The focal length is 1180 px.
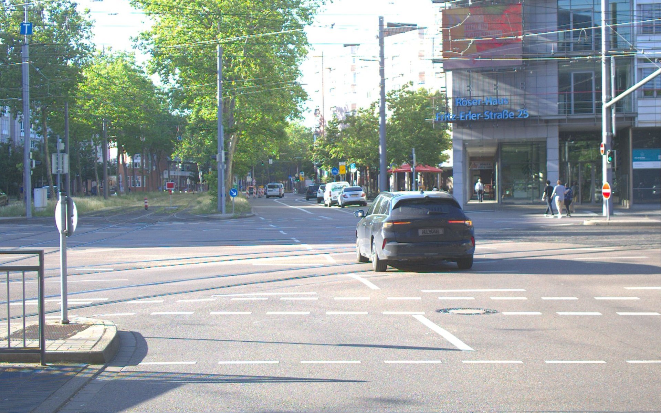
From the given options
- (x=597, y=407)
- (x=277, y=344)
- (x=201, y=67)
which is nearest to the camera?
(x=597, y=407)

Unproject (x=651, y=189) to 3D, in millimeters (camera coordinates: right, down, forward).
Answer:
(17119, -686, 62421)

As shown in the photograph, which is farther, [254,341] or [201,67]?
[201,67]

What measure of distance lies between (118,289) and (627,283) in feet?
25.9

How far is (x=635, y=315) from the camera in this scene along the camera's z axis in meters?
14.1

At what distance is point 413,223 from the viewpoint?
65.3 feet

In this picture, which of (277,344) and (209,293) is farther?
(209,293)

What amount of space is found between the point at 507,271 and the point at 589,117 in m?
43.2

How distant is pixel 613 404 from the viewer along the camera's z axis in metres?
8.36

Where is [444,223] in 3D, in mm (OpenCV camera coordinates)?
(1970, 360, 19975)

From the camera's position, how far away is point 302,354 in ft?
35.7

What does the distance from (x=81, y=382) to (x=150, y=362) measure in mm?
1162

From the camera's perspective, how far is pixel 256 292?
56.9 feet

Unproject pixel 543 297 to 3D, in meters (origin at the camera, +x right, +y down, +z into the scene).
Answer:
(2.97, 1.30, 16.26)

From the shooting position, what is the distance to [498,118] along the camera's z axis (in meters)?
62.7

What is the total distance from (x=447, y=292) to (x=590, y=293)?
6.63ft

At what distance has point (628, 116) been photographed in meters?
61.8

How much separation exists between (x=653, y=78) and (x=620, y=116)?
279cm

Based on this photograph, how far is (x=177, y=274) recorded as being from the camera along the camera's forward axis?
68.1 ft

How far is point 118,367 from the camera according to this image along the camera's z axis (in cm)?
1021

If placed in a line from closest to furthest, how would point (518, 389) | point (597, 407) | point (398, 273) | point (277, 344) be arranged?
1. point (597, 407)
2. point (518, 389)
3. point (277, 344)
4. point (398, 273)

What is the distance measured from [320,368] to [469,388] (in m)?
1.53

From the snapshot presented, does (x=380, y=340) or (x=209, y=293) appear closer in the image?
(x=380, y=340)
